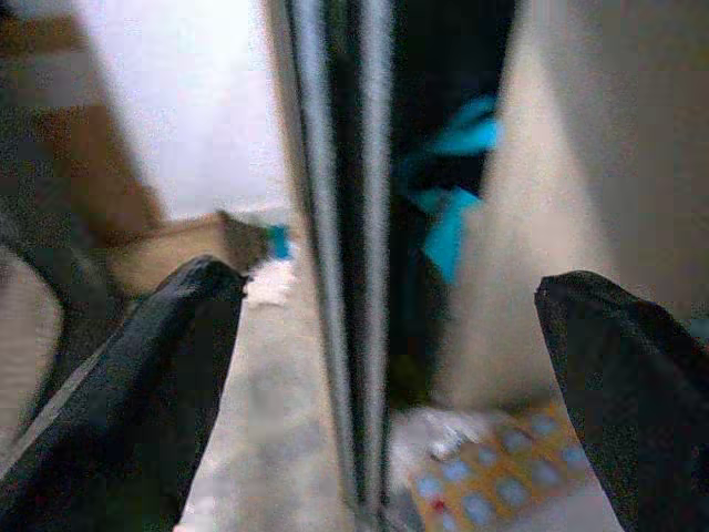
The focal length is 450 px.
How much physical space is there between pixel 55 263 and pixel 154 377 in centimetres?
95.7

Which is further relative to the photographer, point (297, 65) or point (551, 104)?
point (551, 104)

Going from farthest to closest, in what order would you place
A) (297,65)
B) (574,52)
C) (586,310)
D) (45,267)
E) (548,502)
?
(45,267), (548,502), (574,52), (297,65), (586,310)

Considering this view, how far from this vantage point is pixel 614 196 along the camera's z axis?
0.359 metres

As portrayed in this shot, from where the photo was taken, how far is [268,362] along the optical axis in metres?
1.000

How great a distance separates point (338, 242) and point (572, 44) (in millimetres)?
193

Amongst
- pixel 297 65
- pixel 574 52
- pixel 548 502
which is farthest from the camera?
pixel 548 502

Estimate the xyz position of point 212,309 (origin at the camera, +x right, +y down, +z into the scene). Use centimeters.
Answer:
(-2.5, 0.9, 8.0)

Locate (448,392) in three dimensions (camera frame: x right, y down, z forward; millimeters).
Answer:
(117, 162, 558)

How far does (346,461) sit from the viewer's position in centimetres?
58.8

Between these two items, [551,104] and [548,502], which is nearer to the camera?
[551,104]

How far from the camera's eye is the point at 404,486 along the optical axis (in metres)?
0.539

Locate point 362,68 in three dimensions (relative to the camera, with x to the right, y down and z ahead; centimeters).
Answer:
(0.4, -8.8, 20.5)

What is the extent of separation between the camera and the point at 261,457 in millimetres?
851

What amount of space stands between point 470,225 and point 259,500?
2.130 ft

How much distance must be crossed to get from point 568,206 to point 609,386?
0.320 m

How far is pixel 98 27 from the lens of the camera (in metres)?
0.960

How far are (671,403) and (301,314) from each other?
1058 mm

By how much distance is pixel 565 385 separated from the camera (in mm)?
92

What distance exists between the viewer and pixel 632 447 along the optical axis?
71 mm

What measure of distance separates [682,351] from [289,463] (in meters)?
0.869

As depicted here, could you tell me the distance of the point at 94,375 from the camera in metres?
0.061

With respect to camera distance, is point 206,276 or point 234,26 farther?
point 234,26
